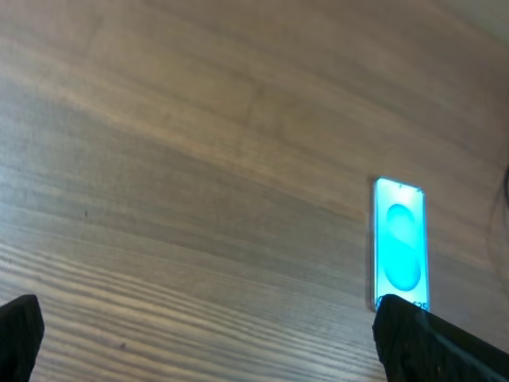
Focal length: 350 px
the phone at <400, 235> left-right relation to gripper: right
the phone at <400, 235> distance along gripper axis (centimeters): 24.5
